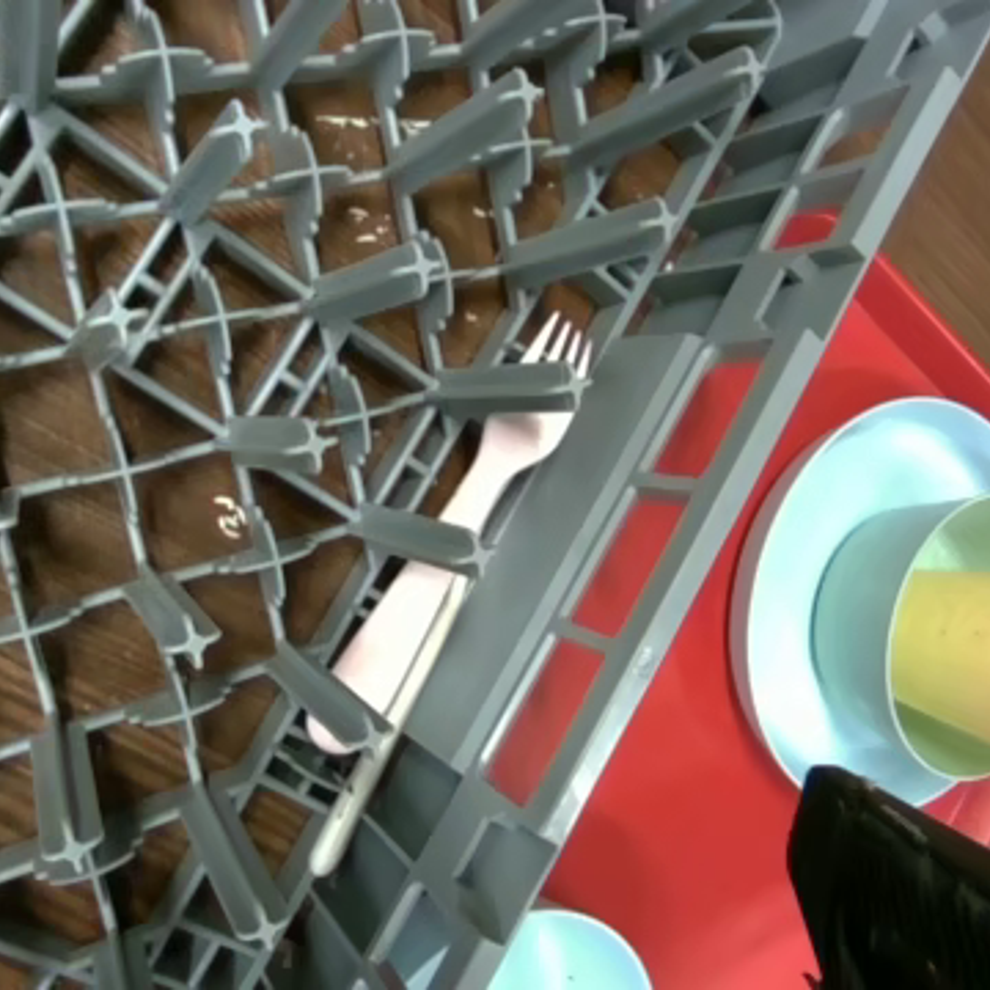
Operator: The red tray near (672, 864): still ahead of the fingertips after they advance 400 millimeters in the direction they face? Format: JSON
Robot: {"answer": false}
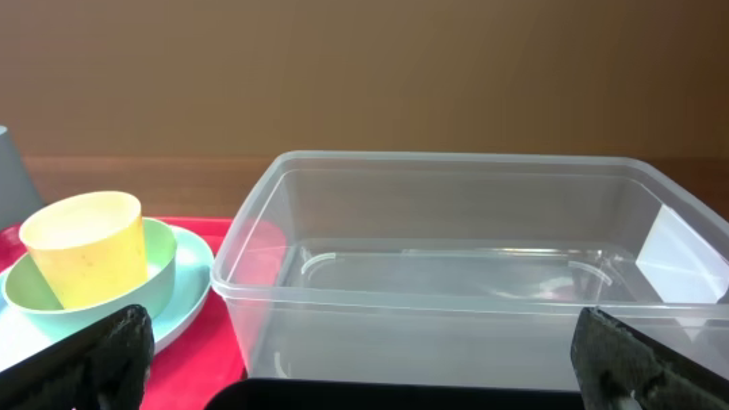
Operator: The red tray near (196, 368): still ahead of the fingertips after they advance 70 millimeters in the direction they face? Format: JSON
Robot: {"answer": true}
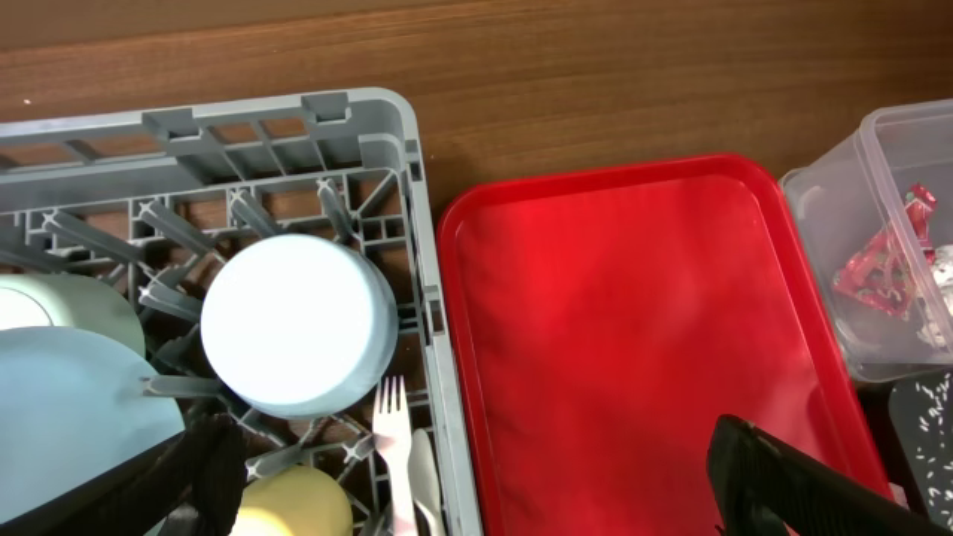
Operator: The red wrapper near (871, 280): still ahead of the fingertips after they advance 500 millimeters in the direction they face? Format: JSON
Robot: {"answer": false}
